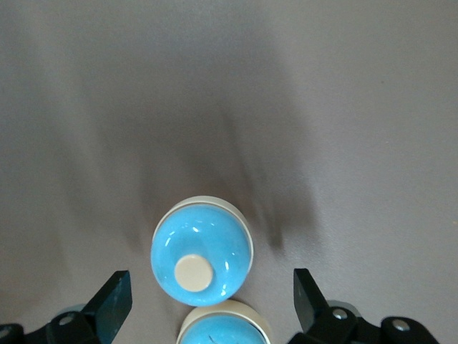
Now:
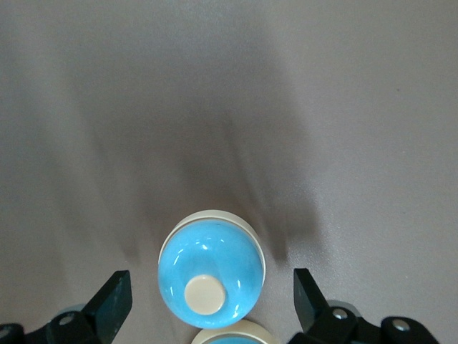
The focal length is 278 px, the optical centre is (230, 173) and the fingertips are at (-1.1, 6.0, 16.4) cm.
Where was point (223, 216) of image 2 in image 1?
[214, 201]
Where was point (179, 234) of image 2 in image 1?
[171, 217]
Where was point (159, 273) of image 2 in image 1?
[152, 253]
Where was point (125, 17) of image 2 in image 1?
[121, 9]
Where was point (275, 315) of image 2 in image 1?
[263, 297]
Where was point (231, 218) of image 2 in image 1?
[222, 203]
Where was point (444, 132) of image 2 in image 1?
[437, 130]
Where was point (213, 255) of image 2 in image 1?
[203, 237]
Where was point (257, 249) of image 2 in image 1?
[246, 232]
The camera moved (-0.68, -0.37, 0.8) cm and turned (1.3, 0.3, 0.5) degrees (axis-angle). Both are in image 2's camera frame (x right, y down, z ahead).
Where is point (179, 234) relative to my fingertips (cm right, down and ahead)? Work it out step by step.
In image 1: (171, 217)
Lens distortion: small
With the camera's turn undone = (171, 217) rotated by (-1.3, -0.3, -0.5) degrees = (170, 224)
Parallax in y = 224 - 234 = -10 px
Pixels from centre = 224 - 173 = 51 px
Depth = (focal length × move down - pixels from centre × move ahead) / parallax = (278 × (-0.37) - 51 × 0.8) / (-10) = (-102.86 - 40.8) / (-10) = -143.66 / (-10) = 14.4 cm
Right of the camera = (x - centre x) × depth / focal length = (179 - 230) × 14.4 / 278 = -2.6 cm
Down from the camera = (y - centre y) × depth / focal length = (234 - 173) × 14.4 / 278 = 3.2 cm
Offset = (right, down, depth) - fingertips = (-2.6, 3.2, 14.4) - (-1.1, 6.0, 16.4) = (-1.5, -2.8, -2.0) cm
Would the fingertips close on that exact spot? no
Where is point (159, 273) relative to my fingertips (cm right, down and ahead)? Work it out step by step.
In image 1: (152, 253)
Lens distortion: small, but the shift is too small to rely on once the turn is undone
Estimated depth ≈ 14.6 cm
Right of the camera = (x - centre x) × depth / focal length = (159 - 230) × 14.6 / 278 = -3.7 cm
Down from the camera = (y - centre y) × depth / focal length = (273 - 173) × 14.6 / 278 = 5.3 cm
Offset = (right, down, depth) - fingertips = (-3.7, 5.3, 14.6) - (-1.1, 6.0, 16.4) = (-2.6, -0.7, -1.8) cm
Would the fingertips close on that exact spot? maybe
